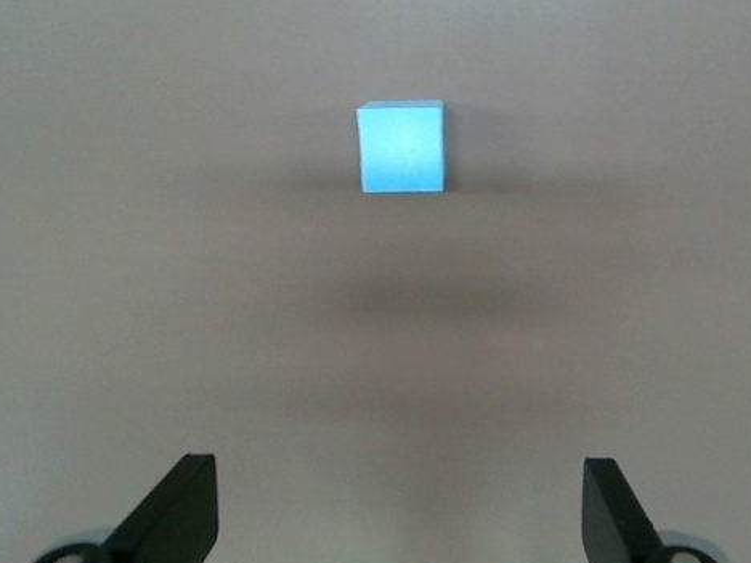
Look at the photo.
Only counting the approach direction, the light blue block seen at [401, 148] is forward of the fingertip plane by 11.5 in.
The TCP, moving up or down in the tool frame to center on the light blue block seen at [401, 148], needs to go 3.9 in up.
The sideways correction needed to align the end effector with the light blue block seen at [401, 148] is 0.7 in to the left.
